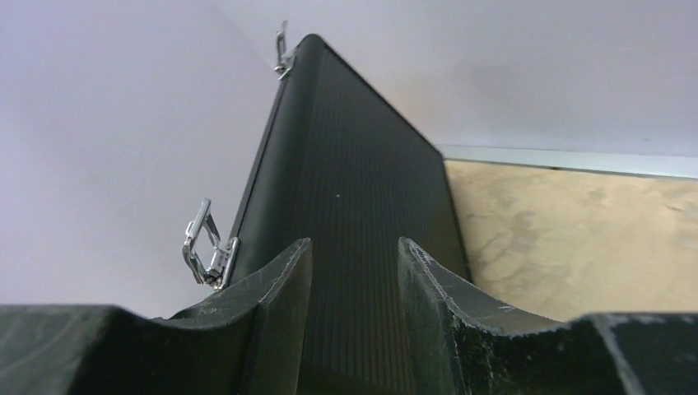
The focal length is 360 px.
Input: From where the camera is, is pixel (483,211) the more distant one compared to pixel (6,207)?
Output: Nope
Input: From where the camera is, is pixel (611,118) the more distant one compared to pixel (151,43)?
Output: Nope
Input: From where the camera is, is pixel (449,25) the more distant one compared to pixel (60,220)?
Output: Nope
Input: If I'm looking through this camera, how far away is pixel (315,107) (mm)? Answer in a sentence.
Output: Seen from the camera, pixel (315,107) lies at a depth of 247 mm.
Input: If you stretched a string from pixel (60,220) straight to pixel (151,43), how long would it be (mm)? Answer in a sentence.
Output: The segment joining pixel (60,220) and pixel (151,43) has a length of 288 mm.
